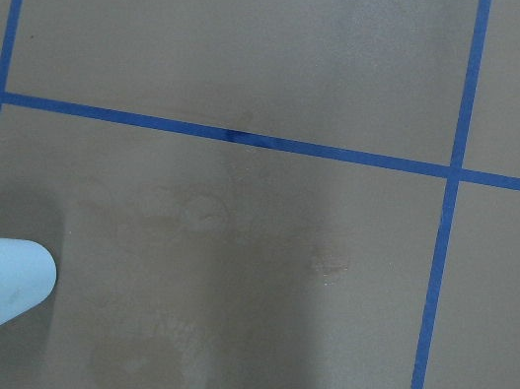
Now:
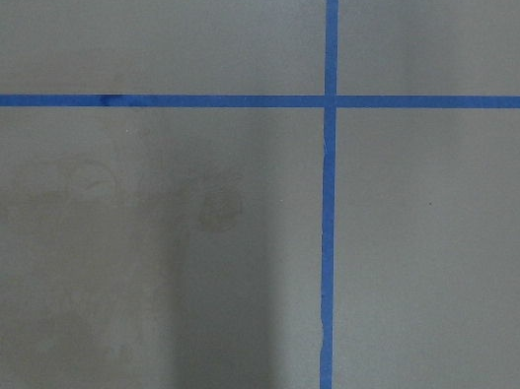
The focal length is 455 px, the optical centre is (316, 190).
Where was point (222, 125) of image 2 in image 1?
[342, 179]
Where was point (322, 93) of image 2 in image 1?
[447, 163]
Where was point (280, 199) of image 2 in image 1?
[389, 262]
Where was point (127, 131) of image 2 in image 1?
[248, 170]
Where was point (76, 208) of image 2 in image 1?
[185, 236]
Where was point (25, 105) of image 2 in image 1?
[151, 128]
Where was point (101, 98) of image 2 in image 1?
[226, 133]
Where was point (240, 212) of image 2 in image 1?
[346, 268]
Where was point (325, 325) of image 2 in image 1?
out of view
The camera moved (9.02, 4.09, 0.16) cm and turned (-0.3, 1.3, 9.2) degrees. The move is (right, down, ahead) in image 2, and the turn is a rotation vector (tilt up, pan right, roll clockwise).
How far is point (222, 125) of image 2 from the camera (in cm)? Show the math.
Same point in image 1: (342, 179)
Lens distortion: small
Corrected for the turn = (342, 179) rotated by (0.3, -1.3, -9.2) degrees = (329, 173)
Disparity in x = 329 - 222 = 107 px
Pixels from centre = 329 - 316 = 13 px
Depth = (focal length · move right - pixels from centre · move ahead) / disparity = (455 · 9.02 - 13 · 0.16) / 107 = (4104.1 - 2.08) / 107 = 4102.02 / 107 = 38.3 cm
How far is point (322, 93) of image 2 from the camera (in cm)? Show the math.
Same point in image 1: (447, 163)
Lens distortion: small
Corrected for the turn = (447, 163) rotated by (0.3, -1.3, -9.2) degrees = (430, 141)
Disparity in x = 430 - 322 = 108 px
Pixels from centre = 430 - 316 = 114 px
Depth = (focal length · move right - pixels from centre · move ahead) / disparity = (455 · 9.02 - 114 · 0.16) / 108 = (4104.1 - 18.24) / 108 = 4085.86 / 108 = 37.8 cm
